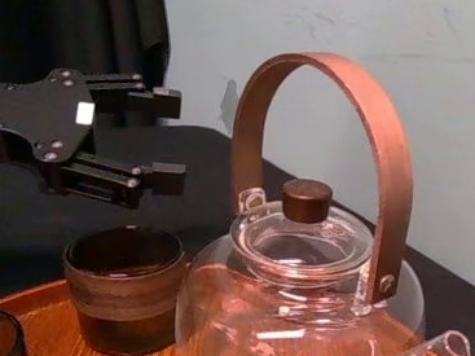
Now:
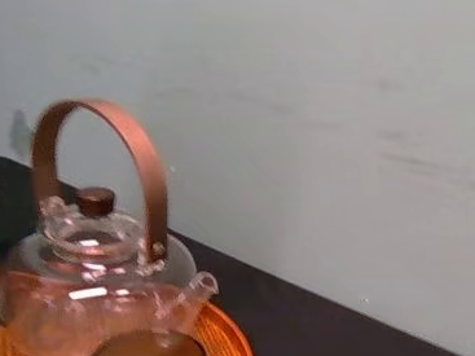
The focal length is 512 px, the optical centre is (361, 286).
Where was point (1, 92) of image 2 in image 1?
[219, 63]
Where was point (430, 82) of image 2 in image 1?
out of view
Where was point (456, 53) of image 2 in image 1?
out of view
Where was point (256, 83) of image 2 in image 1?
out of view
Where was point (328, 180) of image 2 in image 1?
out of view
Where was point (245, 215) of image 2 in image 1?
[473, 220]
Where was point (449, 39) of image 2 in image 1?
out of view
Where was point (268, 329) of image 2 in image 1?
out of view
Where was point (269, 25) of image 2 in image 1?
out of view
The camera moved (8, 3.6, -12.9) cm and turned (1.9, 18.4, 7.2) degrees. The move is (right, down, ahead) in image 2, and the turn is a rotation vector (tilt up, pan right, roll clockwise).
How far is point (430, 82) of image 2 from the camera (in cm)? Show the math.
In image 1: out of view, so can't triangulate
Depth ≈ 43.5 cm
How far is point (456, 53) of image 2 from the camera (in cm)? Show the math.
In image 1: out of view, so can't triangulate
Depth ≈ 41.6 cm
